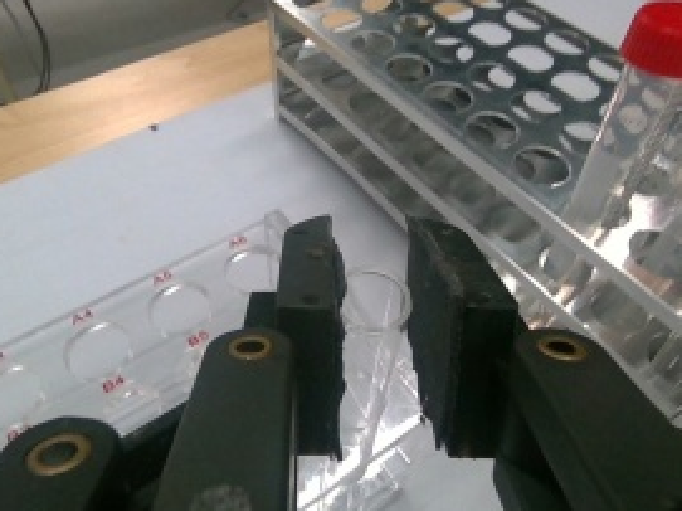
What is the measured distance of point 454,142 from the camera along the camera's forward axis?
0.198m

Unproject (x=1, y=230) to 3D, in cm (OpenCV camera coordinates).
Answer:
(-16.4, -1.2, 25.4)

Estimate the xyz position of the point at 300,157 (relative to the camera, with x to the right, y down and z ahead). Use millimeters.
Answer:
(-22, -53, 295)

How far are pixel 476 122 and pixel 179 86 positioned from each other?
23.8 cm

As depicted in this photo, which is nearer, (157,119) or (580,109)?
(580,109)

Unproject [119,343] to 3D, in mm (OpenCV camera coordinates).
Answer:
(-59, 24, 142)

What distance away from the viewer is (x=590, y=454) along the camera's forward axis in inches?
2.16

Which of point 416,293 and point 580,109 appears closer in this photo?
point 416,293

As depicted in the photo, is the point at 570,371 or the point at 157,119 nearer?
the point at 570,371

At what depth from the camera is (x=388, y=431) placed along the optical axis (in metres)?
0.122

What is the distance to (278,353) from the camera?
70 millimetres

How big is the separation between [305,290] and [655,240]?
5.25 inches

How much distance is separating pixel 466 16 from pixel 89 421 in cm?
24.4

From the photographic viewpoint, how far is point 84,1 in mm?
1763

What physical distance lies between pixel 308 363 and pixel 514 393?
2.8 cm

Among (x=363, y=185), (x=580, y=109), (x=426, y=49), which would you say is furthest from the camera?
(x=363, y=185)

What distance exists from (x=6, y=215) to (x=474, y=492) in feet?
0.802

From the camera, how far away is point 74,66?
4.959 feet

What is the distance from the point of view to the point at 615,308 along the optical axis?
17.9 centimetres

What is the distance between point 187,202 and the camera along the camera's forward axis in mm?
271

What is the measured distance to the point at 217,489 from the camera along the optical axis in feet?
0.162

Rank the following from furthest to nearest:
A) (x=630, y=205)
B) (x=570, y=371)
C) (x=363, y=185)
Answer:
1. (x=363, y=185)
2. (x=630, y=205)
3. (x=570, y=371)

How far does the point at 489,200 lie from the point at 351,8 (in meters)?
0.114
